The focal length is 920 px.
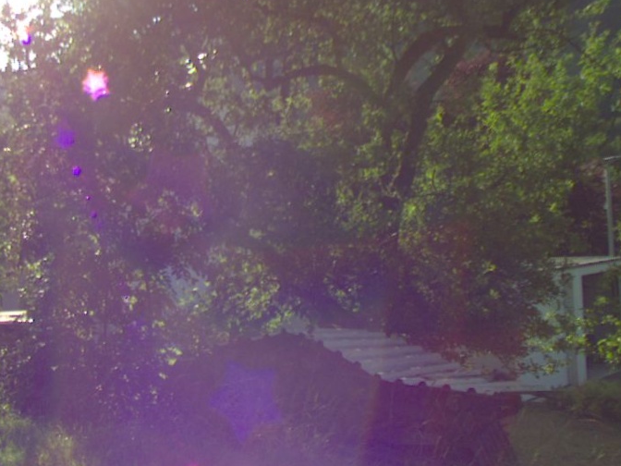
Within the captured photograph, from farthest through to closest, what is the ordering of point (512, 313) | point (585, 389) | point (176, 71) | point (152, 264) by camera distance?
point (585, 389)
point (512, 313)
point (152, 264)
point (176, 71)

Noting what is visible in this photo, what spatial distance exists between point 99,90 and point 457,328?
4.68 metres

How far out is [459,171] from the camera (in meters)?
11.8

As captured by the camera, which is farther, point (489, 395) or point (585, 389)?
point (585, 389)

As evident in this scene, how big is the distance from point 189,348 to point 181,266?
1208 mm

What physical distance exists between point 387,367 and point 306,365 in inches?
29.4

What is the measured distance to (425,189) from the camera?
41.1 ft

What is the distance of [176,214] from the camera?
828 cm

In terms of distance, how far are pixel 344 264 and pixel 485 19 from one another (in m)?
3.87

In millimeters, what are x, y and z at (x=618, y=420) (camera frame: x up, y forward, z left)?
(-2743, 15165, -4473)

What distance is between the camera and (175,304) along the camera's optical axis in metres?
9.26

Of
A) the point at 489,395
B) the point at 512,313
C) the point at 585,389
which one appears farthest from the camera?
the point at 585,389

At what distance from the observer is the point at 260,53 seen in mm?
10228

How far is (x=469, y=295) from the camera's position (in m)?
9.44

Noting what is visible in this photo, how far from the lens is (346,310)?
1145 centimetres

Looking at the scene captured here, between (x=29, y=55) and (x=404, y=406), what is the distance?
247 inches

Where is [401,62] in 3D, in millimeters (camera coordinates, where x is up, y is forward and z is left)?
(1844, 10818, -956)

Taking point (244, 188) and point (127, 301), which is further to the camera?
point (127, 301)

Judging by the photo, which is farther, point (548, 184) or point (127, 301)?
point (548, 184)

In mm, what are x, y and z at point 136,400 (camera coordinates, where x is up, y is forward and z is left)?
(-1609, 8916, 1699)

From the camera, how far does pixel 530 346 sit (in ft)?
36.5

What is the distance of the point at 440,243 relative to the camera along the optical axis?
10.8 m

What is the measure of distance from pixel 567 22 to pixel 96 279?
5.68 meters
